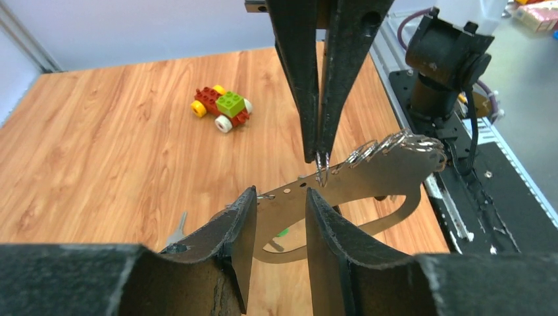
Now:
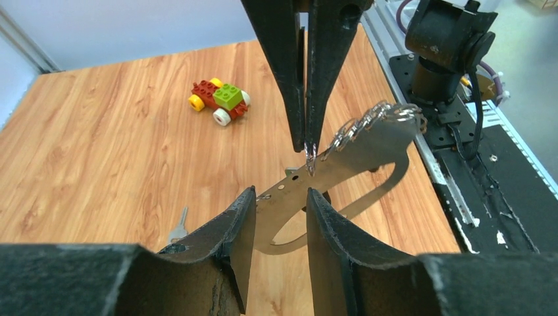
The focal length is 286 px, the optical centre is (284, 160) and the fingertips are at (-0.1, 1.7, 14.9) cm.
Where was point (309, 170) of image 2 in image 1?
[318, 180]
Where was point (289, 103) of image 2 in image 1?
[304, 110]
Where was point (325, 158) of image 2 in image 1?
[336, 172]
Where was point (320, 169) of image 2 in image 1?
[330, 182]
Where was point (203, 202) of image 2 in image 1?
[202, 207]
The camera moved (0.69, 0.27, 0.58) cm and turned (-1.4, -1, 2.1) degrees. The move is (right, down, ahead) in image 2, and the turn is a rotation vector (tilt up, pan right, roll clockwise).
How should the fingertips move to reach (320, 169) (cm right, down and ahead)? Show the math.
Match in image 1: (330, 182)
Lens distortion: small, but the point shifts too little to triangulate reliably
Depth ≈ 15.4 cm
Right of the camera = (x − centre x) × depth / focal length = (320 − 284) × 15.4 / 286 = 1.9 cm
Down from the camera = (y − centre y) × depth / focal length = (169 − 160) × 15.4 / 286 = 0.5 cm
From the fingertips = (right, down, depth) − fingertips = (1.9, 0.5, 15.4) − (-0.1, 1.7, 14.9) = (2.0, -1.2, 0.5) cm
Would the fingertips close on that exact spot? maybe
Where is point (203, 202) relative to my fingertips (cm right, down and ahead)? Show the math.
Match in image 1: (202, 207)
Lens distortion: small
With the camera's turn undone = (202, 207) rotated by (1.4, 1, -2.1) degrees = (209, 202)
Disparity in x = 209 − 203 = 6 px, too small to triangulate
Depth ≈ 38.3 cm
Right of the camera = (x − centre x) × depth / focal length = (203 − 284) × 38.3 / 286 = -10.8 cm
Down from the camera = (y − centre y) × depth / focal length = (202 − 160) × 38.3 / 286 = 5.6 cm
From the fingertips = (right, down, depth) − fingertips = (-10.8, 5.6, 38.3) − (-0.1, 1.7, 14.9) = (-10.7, 3.9, 23.4) cm
Would the fingertips close on that exact spot? no
